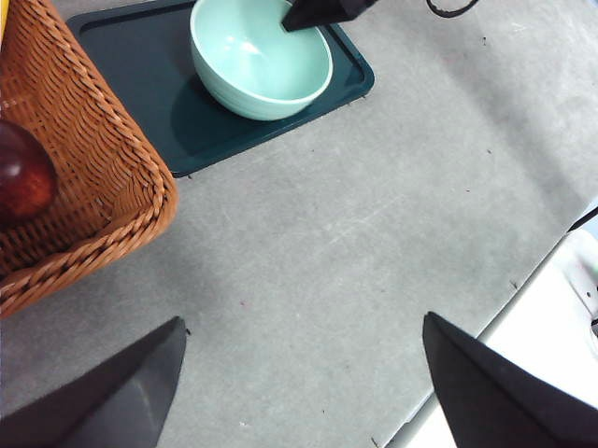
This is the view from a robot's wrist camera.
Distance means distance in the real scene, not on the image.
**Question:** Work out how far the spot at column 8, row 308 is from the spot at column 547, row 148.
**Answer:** Around 58 centimeters.

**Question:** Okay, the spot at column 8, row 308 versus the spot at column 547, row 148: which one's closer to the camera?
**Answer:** The spot at column 8, row 308.

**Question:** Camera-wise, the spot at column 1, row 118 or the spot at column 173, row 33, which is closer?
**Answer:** The spot at column 1, row 118.

